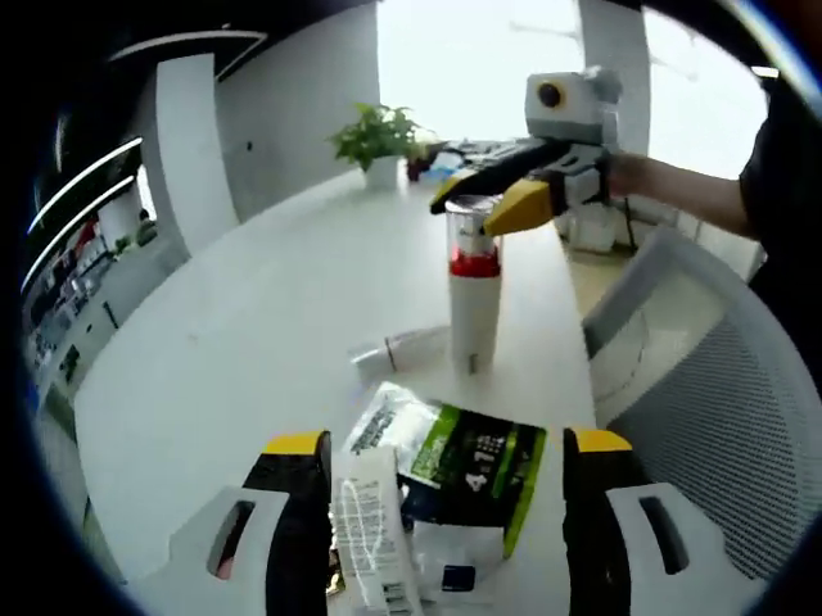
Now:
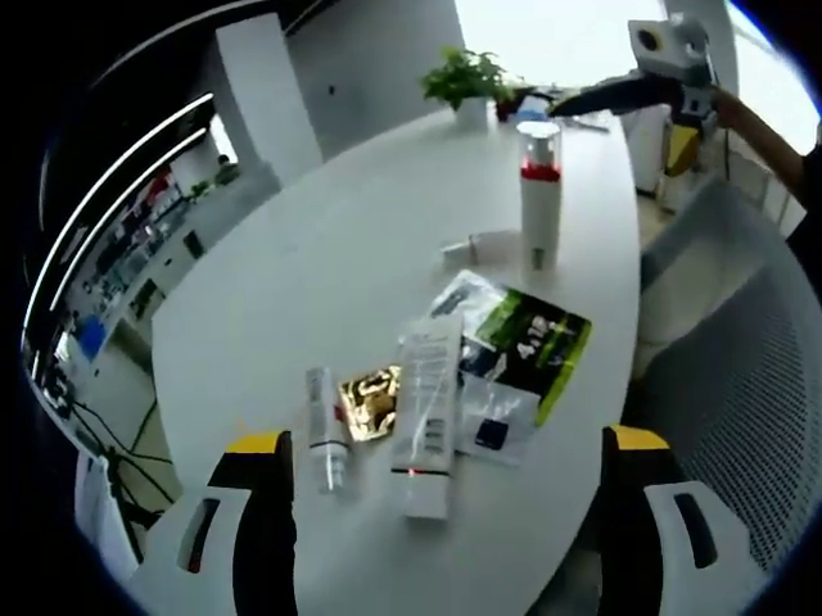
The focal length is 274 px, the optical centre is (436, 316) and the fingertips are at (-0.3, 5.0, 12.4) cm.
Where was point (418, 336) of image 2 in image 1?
[342, 482]
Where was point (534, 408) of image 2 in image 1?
[500, 542]
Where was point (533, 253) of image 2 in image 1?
[468, 359]
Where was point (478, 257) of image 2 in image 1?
[397, 362]
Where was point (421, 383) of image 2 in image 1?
[360, 543]
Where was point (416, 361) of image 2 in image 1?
[347, 516]
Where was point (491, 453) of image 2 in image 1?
[462, 596]
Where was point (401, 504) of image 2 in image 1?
out of view
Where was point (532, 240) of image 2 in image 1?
[466, 344]
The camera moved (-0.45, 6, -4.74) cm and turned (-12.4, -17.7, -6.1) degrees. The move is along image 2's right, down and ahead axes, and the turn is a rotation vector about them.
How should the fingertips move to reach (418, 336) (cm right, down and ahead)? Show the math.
Match in image 1: (342, 482)
Lens distortion: too large to triangulate
Depth ≈ 25.5 cm
Right of the camera = (x - centre x) × depth / focal length = (418 - 436) × 25.5 / 274 = -1.7 cm
Down from the camera = (y - centre y) × depth / focal length = (336 - 316) × 25.5 / 274 = 1.9 cm
From the fingertips = (right, down, depth) - fingertips = (-1.7, 1.9, 25.5) - (-0.3, 5.0, 12.4) = (-1.4, -3.1, 13.1) cm
Between the fingers? no
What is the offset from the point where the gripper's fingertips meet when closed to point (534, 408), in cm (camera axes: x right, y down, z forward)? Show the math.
Match in image 1: (500, 542)
Lens distortion: too large to triangulate
Depth ≈ 20.1 cm
Right of the camera ≈ 7.9 cm
Down from the camera ≈ 7.5 cm
From the fingertips = (right, down, depth) - fingertips = (7.9, 7.5, 20.1) - (-0.3, 5.0, 12.4) = (8.2, 2.5, 7.7) cm
Between the fingers? no
